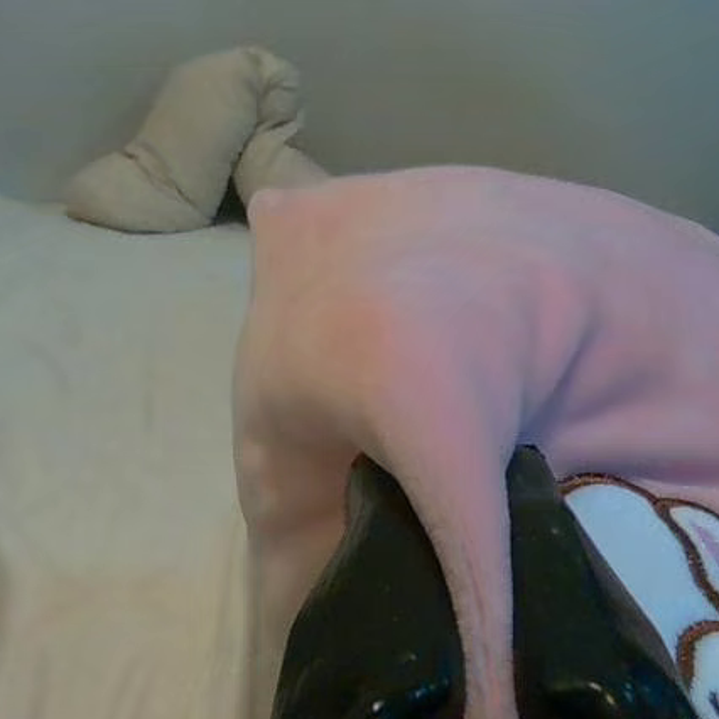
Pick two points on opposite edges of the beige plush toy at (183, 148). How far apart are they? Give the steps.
Real size: about 41.4 cm
Edges: (66, 195), (300, 103)
Size in the image = sqrt((300 - 66)^2 + (195 - 103)^2) = 251 px
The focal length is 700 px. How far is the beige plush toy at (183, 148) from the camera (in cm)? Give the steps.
Depth = focal length * real size / size in the image = 700 * 41.4 / 251 = 115.5 cm
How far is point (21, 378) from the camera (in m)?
0.615
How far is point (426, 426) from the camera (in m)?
0.072
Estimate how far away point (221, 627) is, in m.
0.393
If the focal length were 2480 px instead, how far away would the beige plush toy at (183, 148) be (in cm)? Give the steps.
Depth = focal length * real size / size in the image = 2480 * 41.4 / 251 = 409.1 cm
